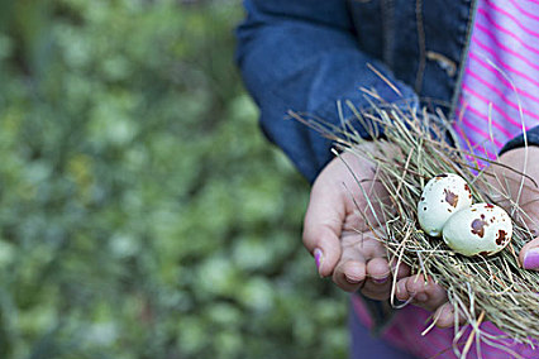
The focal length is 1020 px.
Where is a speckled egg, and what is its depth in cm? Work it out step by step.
Pixel: (478, 230)
Edge pixels: (443, 237), (511, 224)
Apparent size = √((511 − 443)² + (237 − 224)²) = 69 px
True size ≈ 3.2 cm
Distance = focal length × true size ÷ apparent size = 1020 × 3.2 ÷ 69 = 47.3 cm
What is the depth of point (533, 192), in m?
0.473
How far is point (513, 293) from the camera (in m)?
0.454
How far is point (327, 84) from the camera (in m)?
0.551
